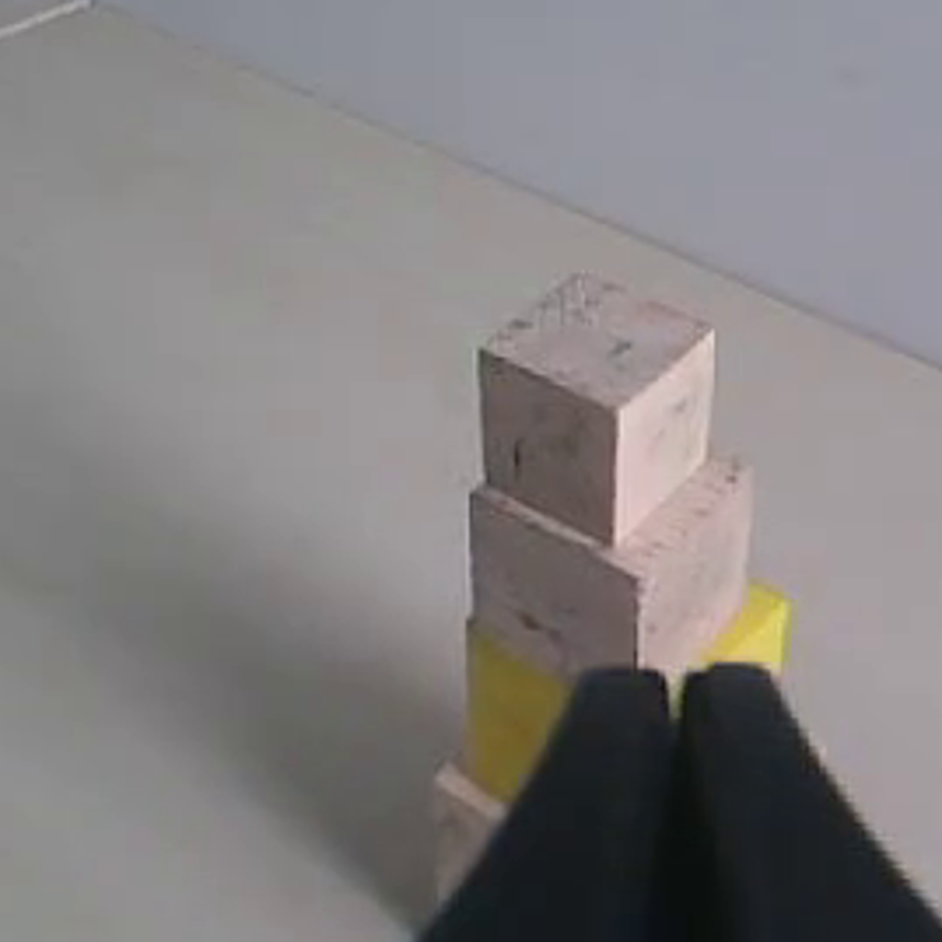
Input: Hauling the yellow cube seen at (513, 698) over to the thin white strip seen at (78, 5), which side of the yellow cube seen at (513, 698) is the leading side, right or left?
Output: Left.
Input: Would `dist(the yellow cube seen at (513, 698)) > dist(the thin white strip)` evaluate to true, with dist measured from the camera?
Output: No.
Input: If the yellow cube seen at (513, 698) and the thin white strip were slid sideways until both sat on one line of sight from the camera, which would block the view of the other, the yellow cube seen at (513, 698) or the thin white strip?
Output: The yellow cube.
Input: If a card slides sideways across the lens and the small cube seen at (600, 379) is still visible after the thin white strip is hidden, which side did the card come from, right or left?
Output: Left.
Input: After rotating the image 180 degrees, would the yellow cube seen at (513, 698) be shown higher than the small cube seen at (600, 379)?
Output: Yes.
